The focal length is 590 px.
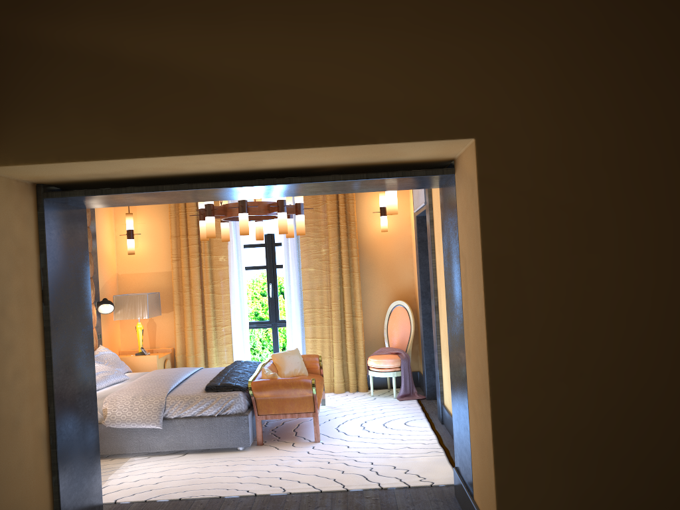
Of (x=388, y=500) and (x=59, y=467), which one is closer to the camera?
(x=59, y=467)

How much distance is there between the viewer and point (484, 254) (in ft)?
9.56

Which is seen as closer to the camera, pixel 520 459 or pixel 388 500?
pixel 520 459

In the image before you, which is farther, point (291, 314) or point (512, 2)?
point (291, 314)

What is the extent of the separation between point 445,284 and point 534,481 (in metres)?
1.46

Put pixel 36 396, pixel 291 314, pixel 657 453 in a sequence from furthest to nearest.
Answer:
pixel 291 314
pixel 36 396
pixel 657 453

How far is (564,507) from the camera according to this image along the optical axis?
2907 mm

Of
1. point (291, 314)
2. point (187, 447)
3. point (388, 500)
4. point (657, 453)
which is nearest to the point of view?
point (657, 453)

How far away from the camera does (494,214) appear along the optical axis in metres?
2.91

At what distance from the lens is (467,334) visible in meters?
3.37

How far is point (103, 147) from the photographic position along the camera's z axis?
294 cm

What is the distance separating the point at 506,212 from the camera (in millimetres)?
2913

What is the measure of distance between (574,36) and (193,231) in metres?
5.56

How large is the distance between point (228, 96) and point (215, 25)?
1.18ft

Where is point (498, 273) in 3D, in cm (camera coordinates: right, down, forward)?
(78, 3, 291)

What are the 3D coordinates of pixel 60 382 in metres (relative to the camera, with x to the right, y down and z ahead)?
(-1.69, 0.70, 3.57)

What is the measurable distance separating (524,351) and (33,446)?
272 cm

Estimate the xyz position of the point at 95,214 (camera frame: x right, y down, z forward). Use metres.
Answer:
(-2.98, -0.65, 7.18)

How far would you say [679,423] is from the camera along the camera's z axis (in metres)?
2.90

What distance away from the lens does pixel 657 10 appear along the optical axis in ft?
9.54

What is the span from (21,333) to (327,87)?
2.13 metres

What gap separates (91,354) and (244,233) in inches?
70.1

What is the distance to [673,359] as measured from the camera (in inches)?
114
